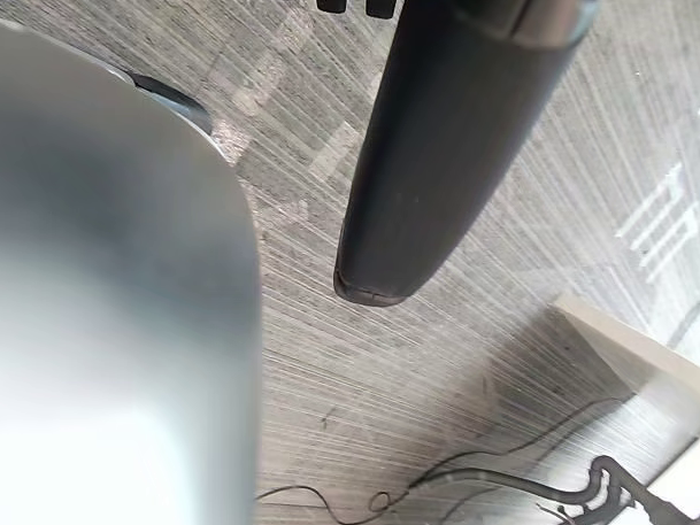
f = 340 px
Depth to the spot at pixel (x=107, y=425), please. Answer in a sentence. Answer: The image puts the spot at pixel (x=107, y=425) at a depth of 100 mm.
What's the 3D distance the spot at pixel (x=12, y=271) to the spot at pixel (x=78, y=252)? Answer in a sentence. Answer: A straight line from the spot at pixel (x=12, y=271) to the spot at pixel (x=78, y=252) would be 13 mm long.
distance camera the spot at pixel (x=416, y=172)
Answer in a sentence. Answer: Judging by eye, the spot at pixel (x=416, y=172) is 67 mm from the camera.
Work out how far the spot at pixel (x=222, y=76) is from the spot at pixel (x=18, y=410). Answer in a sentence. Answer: A string stretched from the spot at pixel (x=222, y=76) to the spot at pixel (x=18, y=410) would measure 511 mm.
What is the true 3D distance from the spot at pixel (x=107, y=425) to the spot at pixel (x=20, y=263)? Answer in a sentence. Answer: The direct distance between the spot at pixel (x=107, y=425) and the spot at pixel (x=20, y=263) works out to 50 mm.
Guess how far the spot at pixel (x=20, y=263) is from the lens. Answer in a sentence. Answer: From the viewpoint of this photo, the spot at pixel (x=20, y=263) is 81 mm away.
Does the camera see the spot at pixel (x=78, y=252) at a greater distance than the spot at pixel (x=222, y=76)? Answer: No.
